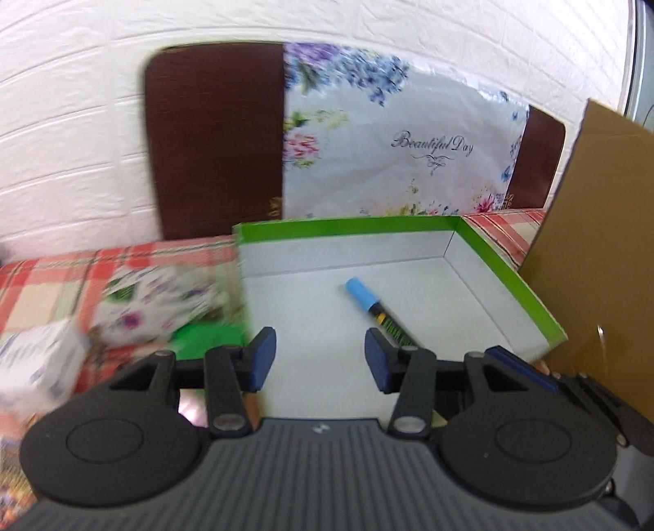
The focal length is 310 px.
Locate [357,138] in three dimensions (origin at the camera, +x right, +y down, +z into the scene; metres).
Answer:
(0.049, -0.159, 0.368)

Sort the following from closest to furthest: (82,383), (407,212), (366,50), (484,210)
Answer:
(82,383), (366,50), (407,212), (484,210)

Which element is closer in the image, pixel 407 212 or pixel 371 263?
pixel 371 263

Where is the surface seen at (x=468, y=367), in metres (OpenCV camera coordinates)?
(0.045, 0.032, 0.080)

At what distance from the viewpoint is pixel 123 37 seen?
21.0cm

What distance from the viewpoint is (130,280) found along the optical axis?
0.238 m

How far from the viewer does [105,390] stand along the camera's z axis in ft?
0.200

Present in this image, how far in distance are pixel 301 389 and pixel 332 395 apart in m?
0.025

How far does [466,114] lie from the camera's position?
39.5cm

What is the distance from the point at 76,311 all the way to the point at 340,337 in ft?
0.923

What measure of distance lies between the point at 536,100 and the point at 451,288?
479 millimetres

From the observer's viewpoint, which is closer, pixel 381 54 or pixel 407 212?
pixel 381 54

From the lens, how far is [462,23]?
0.316m

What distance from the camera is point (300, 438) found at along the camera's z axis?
0.184 feet

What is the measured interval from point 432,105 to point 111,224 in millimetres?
473

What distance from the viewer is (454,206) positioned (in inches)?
19.86

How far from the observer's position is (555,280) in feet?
0.833

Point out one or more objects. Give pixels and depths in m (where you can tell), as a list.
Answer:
- light blue cap [370, 304]: 0.285 m
- white carton [37, 363]
- dark board [216, 143]: 0.318 m
- brown cardboard box [592, 228]
- floral packet [160, 304]: 0.217 m
- floral bag [400, 147]: 0.397 m
